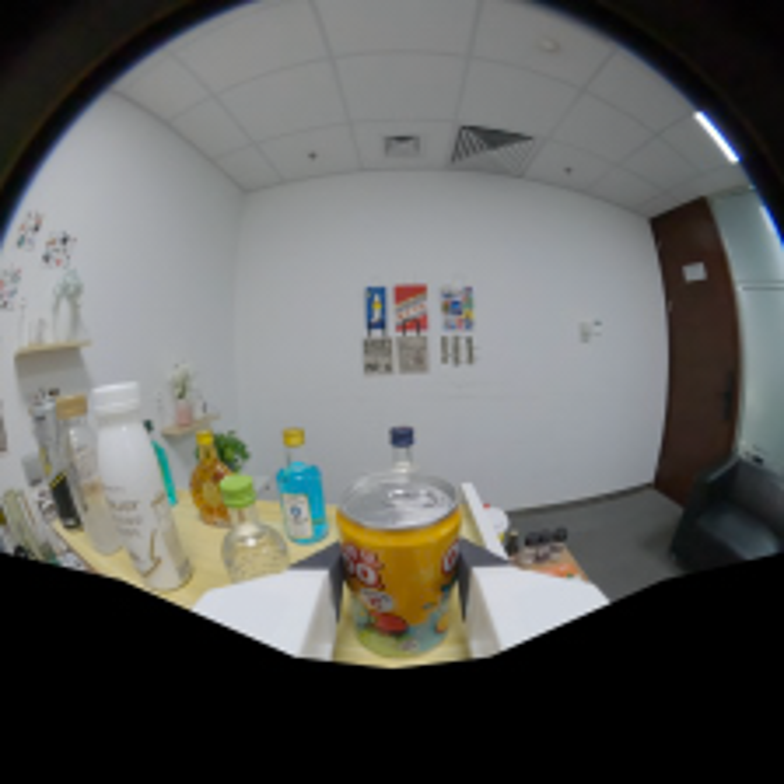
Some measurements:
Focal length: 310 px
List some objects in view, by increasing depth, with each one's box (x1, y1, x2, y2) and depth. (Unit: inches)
- clear glass bottle: [220, 476, 290, 584]; 5.0 in
- blue liquid bottle: [276, 427, 329, 546]; 8.8 in
- clear glass bottle: [388, 427, 416, 472]; 8.9 in
- amber liquid bottle: [189, 430, 231, 528]; 9.4 in
- clear glass bottle: [550, 528, 567, 560]; 22.3 in
- clear glass bottle: [518, 532, 539, 567]; 22.5 in
- green potted plant: [214, 430, 252, 472]; 52.3 in

